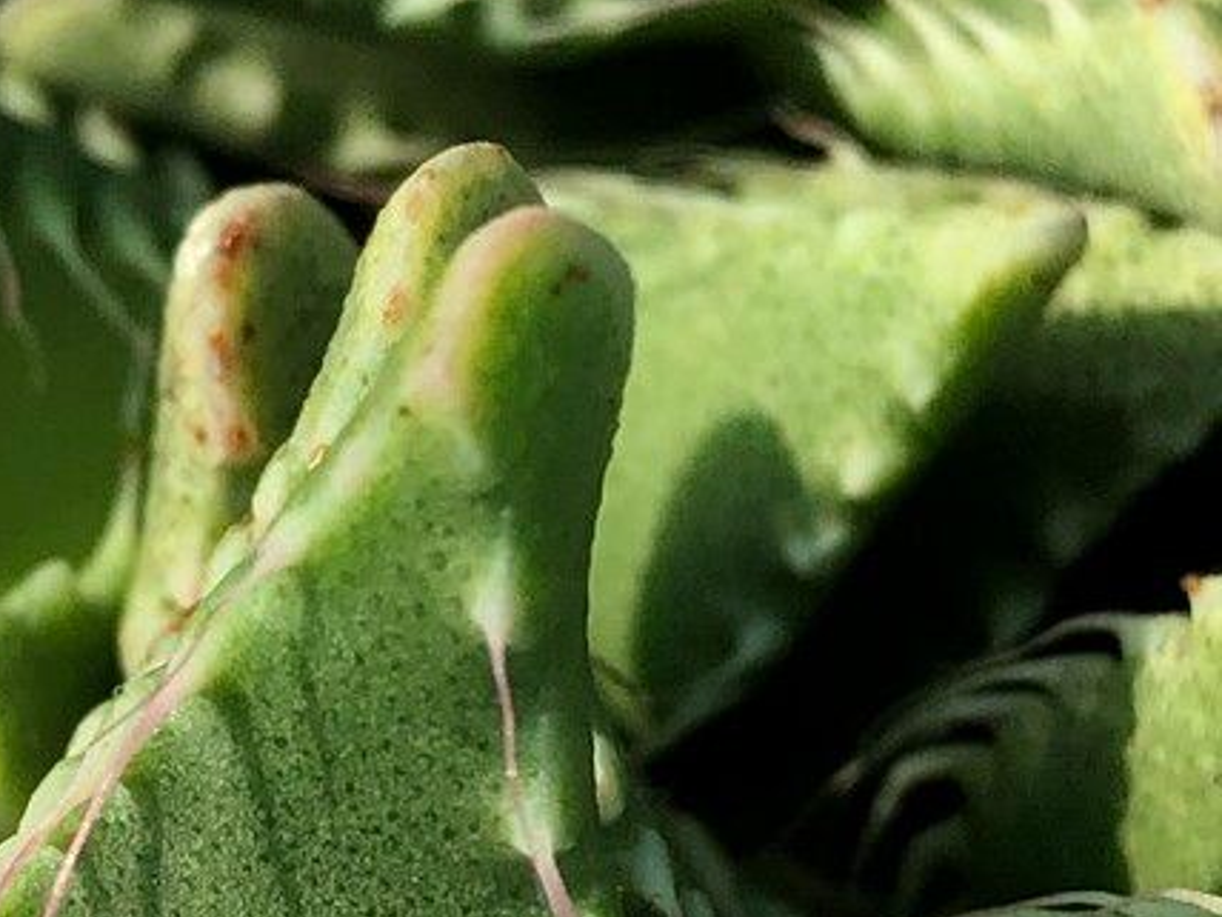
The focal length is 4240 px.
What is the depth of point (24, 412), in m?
0.115
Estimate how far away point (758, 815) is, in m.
0.111
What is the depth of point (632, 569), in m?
0.106
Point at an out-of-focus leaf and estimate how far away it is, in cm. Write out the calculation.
Pixel: (778, 421)
Endpoints: (618, 695), (903, 187)
Apparent size = sqrt((903 - 618)^2 + (695 - 187)^2) = 582 px
Real size ≈ 1.4 cm
Depth = focal length * real size / apparent size = 4240 * 1.4 / 582 = 10.2 cm
